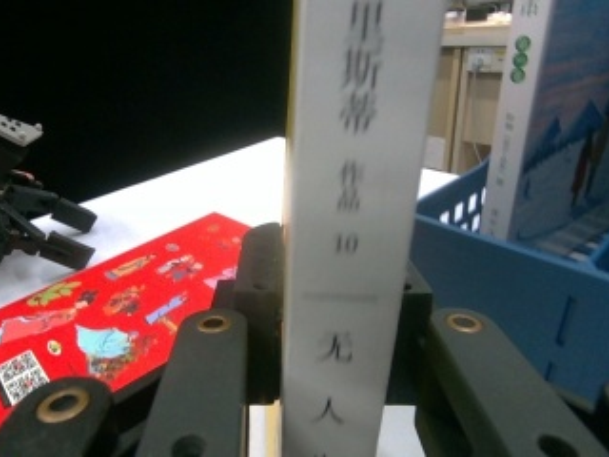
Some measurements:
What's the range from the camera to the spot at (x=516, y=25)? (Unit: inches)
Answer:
8.0
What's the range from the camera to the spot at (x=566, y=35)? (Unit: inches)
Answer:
8.4
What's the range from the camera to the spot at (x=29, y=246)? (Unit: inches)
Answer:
12.5
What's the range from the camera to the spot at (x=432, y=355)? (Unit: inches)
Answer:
2.8
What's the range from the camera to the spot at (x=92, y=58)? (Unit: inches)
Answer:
42.9
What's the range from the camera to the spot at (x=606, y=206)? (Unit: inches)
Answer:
13.3
